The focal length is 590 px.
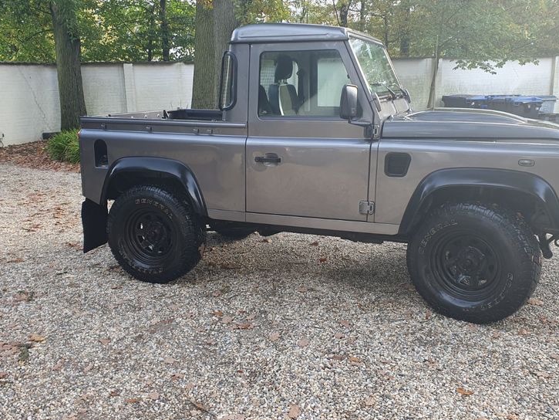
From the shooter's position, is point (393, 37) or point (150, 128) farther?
point (393, 37)

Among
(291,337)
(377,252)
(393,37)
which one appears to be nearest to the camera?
(291,337)

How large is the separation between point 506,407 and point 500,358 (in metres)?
0.63

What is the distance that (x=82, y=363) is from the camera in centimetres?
388

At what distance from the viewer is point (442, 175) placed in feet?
14.2

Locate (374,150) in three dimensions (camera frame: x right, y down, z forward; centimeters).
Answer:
(71, -45, 450)

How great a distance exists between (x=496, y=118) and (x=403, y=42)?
645 inches

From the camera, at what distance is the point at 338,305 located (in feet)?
16.1

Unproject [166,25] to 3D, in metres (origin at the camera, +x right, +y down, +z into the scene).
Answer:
(-4.35, -7.11, 22.63)

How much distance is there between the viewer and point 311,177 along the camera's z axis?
4.70 m

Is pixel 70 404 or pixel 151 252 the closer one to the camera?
pixel 70 404

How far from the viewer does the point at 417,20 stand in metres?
16.8

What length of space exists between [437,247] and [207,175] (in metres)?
1.97

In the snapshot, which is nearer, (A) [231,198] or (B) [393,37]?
(A) [231,198]

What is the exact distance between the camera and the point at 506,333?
4.36m

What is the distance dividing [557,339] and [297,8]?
1419cm

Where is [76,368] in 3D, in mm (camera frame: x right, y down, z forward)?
(-1349, 1054, 3808)

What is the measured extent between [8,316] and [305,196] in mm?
2605

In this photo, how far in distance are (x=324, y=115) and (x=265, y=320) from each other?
1.69 meters

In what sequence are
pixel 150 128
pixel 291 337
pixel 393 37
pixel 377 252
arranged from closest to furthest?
pixel 291 337
pixel 150 128
pixel 377 252
pixel 393 37

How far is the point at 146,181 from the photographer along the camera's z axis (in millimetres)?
5372

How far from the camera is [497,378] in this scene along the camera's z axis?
3.73m

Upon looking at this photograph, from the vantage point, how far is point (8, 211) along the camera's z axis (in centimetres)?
849
